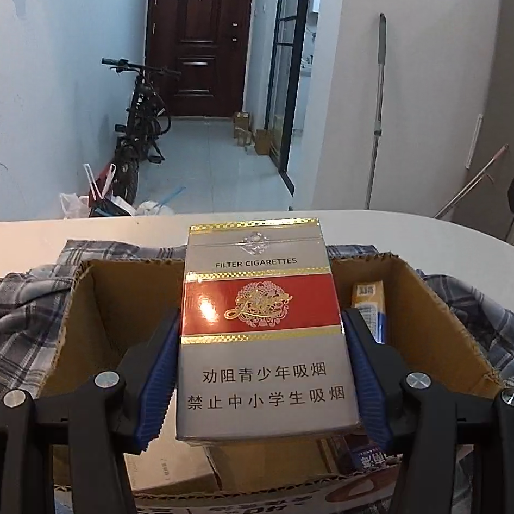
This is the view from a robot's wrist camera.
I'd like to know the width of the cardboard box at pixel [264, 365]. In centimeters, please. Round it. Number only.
5
